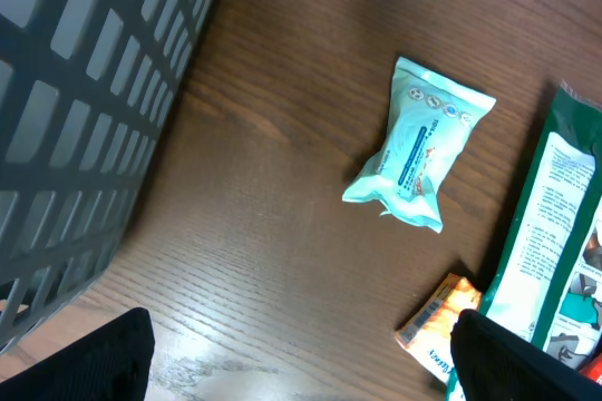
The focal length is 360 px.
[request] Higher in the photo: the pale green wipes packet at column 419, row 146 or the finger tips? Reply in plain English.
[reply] The pale green wipes packet at column 419, row 146 is higher in the photo.
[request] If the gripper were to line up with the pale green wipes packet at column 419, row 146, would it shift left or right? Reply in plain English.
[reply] Right for the pale green wipes packet at column 419, row 146.
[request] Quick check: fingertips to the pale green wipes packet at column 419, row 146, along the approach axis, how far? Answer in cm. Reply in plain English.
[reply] Roughly 19.5 cm ahead of the tips.
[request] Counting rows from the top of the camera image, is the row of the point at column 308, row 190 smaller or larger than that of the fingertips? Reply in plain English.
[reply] The row number is smaller for the point at column 308, row 190.
